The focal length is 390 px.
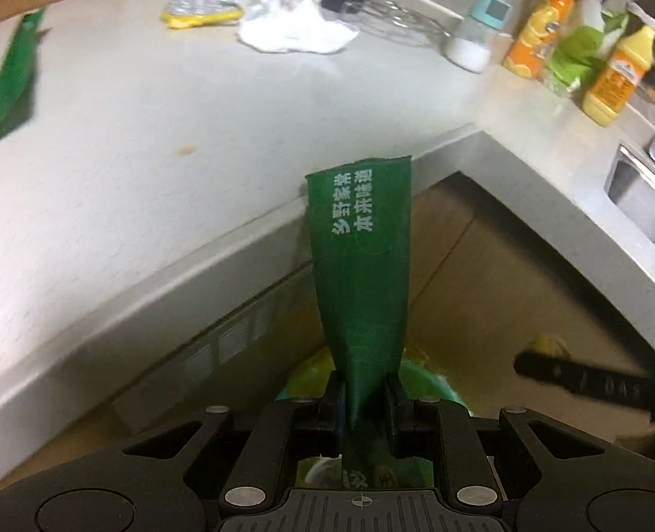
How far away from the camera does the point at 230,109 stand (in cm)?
26.4

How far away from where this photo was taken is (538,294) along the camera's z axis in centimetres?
39.0

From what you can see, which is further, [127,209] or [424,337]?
[424,337]

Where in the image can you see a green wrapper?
(359,256)

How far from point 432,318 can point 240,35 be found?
1.371 feet

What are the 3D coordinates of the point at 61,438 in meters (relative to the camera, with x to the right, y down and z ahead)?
(-0.131, 0.080, 0.145)

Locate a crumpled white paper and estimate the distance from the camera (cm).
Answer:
(296,33), 36.8 cm

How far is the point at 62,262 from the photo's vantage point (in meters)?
0.158

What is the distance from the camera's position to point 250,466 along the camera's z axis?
69 mm

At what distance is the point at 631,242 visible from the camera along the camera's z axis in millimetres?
310

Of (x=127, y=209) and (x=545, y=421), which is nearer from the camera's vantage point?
(x=545, y=421)

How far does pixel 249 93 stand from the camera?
0.285m

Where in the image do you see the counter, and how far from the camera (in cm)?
[123,150], 21.4 cm

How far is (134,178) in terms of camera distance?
0.202m

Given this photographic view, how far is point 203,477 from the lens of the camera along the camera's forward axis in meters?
0.071

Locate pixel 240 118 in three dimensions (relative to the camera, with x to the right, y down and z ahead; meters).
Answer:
(-0.062, -0.103, 0.259)

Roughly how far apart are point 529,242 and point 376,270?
302 mm

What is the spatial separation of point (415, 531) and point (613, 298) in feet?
1.222

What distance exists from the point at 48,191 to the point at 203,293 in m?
0.114

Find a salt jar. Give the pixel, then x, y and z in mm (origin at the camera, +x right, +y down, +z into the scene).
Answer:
(477, 33), at (193, -316, 438)

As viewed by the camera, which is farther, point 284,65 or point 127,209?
point 284,65
